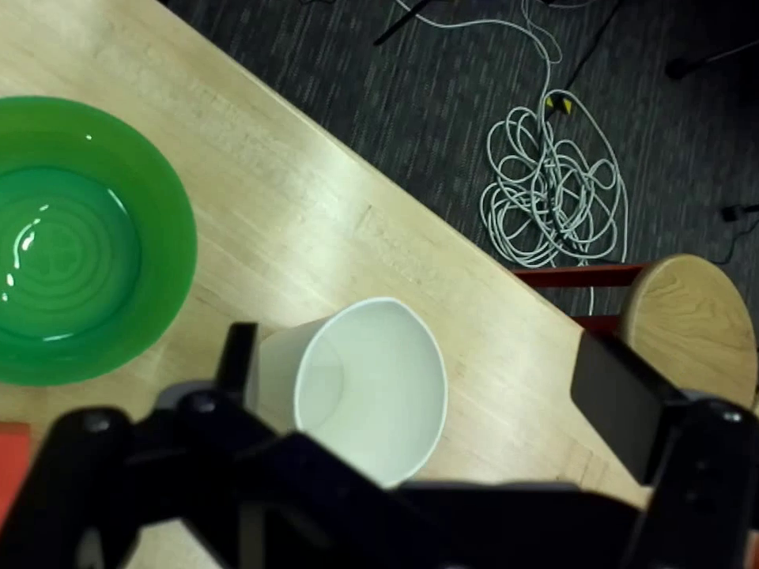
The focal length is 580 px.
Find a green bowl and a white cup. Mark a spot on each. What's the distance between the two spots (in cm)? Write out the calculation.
Green bowl: at (36, 227), depth ≈ 27.8 cm
White cup: at (349, 386), depth ≈ 32.3 cm
Offset in the image plane ≈ 17.4 cm
Depth offset = 32.3 - 27.8 = 4.5 cm
Straight-line distance = √(offset in the image plane² + depth offset²) = √(17.4² + 4.5²) = 18.0 cm
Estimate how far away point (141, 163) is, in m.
0.26
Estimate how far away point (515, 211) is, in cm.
181.5
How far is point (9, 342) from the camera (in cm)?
26.0
